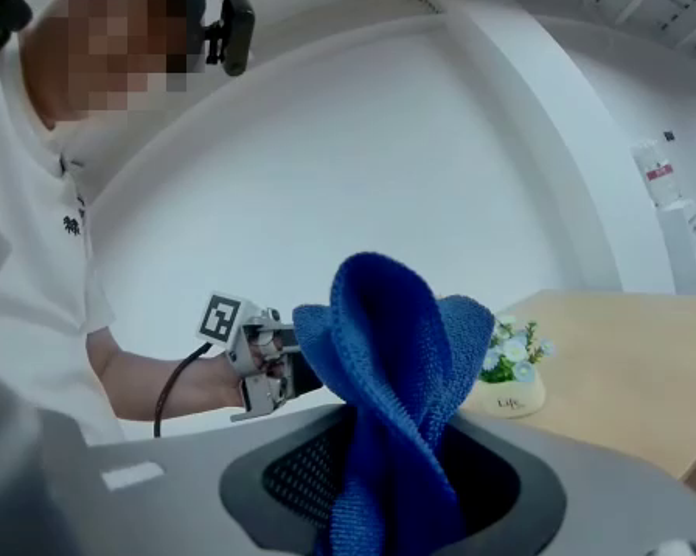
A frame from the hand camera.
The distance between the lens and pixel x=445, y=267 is 1022 mm.
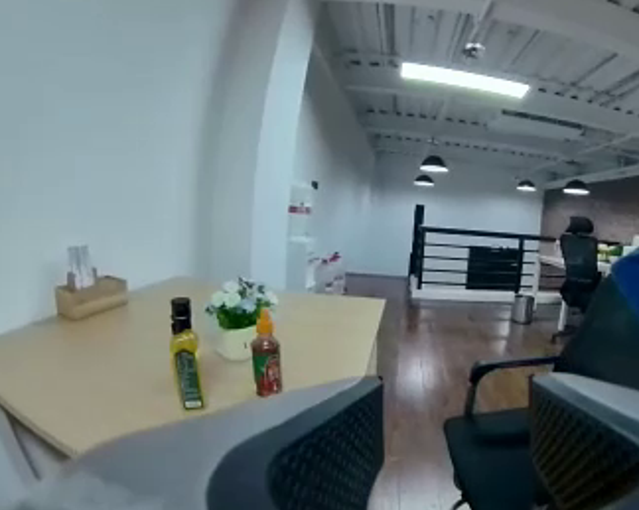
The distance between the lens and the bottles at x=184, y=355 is 512 mm.
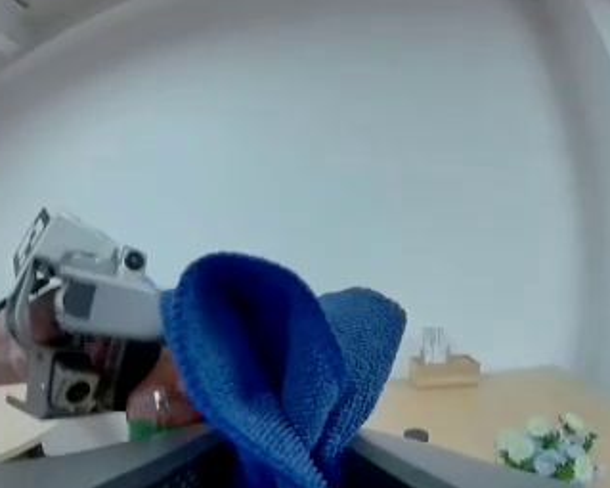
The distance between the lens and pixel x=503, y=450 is 314 mm.
